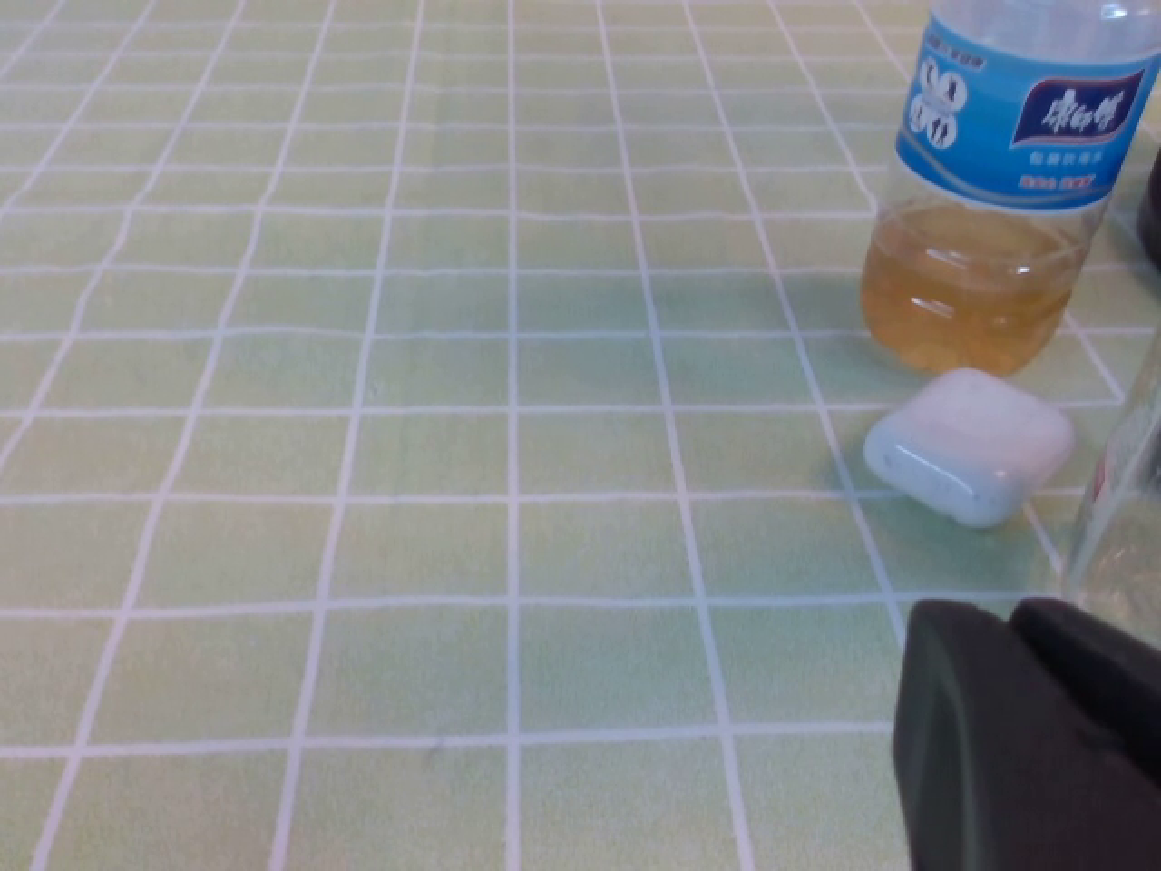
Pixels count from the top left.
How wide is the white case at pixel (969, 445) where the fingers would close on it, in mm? 42 mm
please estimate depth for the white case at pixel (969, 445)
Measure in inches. 11.8 in
